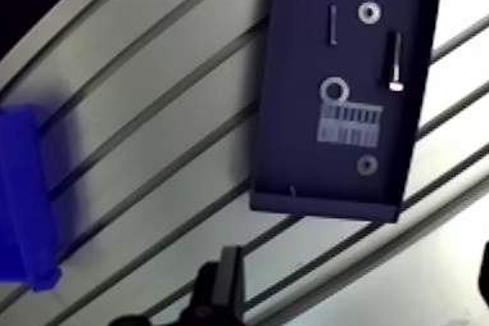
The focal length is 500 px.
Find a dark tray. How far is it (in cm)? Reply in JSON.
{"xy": [334, 140], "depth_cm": 40.2}
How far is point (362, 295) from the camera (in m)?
0.458
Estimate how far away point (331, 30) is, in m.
0.363
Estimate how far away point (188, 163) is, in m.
0.415
